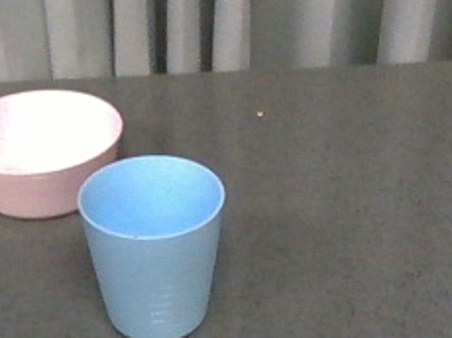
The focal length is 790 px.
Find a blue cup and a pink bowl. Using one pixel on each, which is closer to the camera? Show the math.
Blue cup: at (150, 211), depth ≈ 45.0 cm
Pink bowl: at (26, 148), depth ≈ 59.4 cm
Depths: 45.0 < 59.4
Answer: blue cup
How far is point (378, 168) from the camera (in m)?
0.583
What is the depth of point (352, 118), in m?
0.650
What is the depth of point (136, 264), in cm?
39.2
